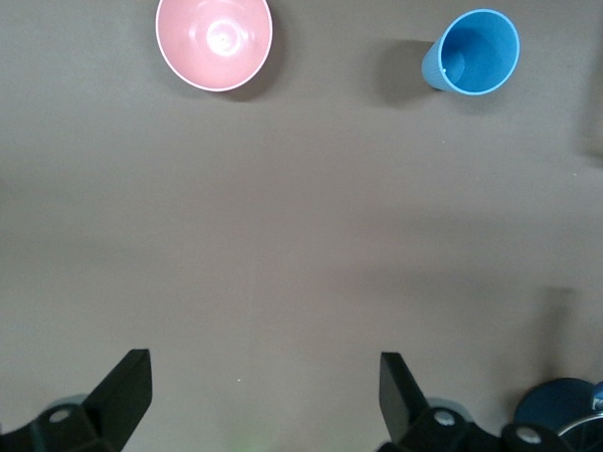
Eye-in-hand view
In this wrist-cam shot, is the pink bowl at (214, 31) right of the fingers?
nope
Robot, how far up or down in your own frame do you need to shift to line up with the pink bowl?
up 10 inches
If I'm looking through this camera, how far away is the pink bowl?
19 inches
